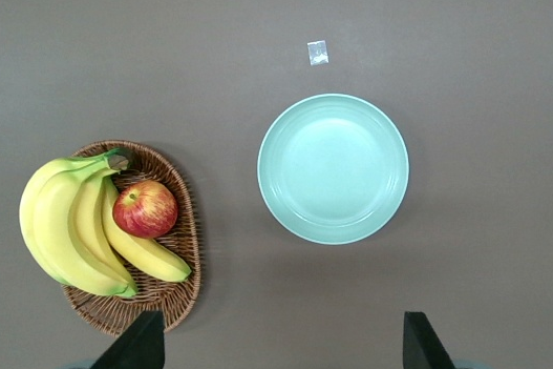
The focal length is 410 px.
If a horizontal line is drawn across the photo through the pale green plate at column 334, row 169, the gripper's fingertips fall below it.
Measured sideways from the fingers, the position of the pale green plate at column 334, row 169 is 4 cm to the right.
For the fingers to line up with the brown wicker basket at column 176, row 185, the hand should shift 17 cm to the left.
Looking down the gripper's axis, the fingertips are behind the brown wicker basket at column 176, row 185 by 38 cm.
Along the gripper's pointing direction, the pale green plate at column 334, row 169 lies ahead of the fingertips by 39 cm.
